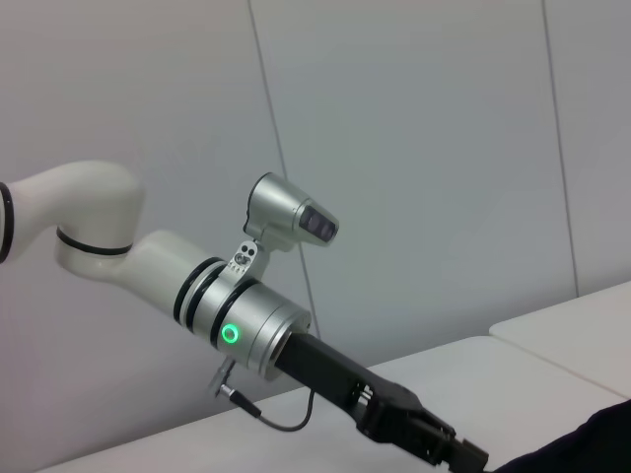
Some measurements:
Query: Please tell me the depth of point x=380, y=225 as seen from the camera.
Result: That's 80.3 cm.
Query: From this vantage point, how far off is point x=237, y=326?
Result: 43.9 cm from the camera.
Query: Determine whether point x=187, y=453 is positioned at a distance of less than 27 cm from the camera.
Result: nope
